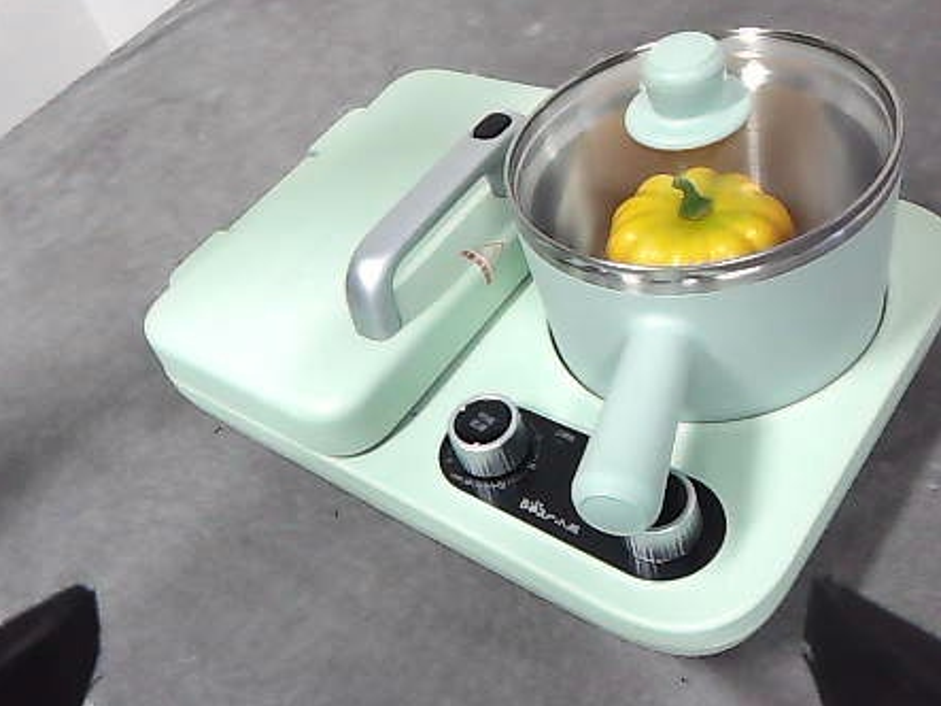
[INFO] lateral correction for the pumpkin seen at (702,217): right
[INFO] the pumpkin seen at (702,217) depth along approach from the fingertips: 31.0 centimeters
